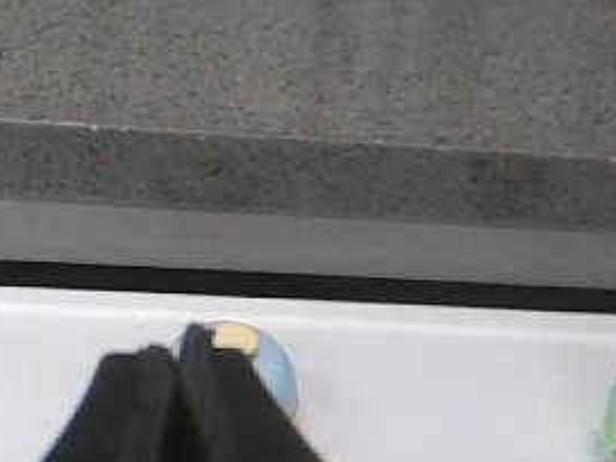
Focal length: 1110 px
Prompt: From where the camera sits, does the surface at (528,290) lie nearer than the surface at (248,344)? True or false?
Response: False.

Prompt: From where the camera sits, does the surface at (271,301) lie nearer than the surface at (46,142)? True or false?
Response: False.

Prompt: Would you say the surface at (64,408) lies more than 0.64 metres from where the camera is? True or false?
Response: False.

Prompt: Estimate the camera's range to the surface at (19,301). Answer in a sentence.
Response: In camera coordinates, the surface at (19,301) has a depth of 0.524 metres.

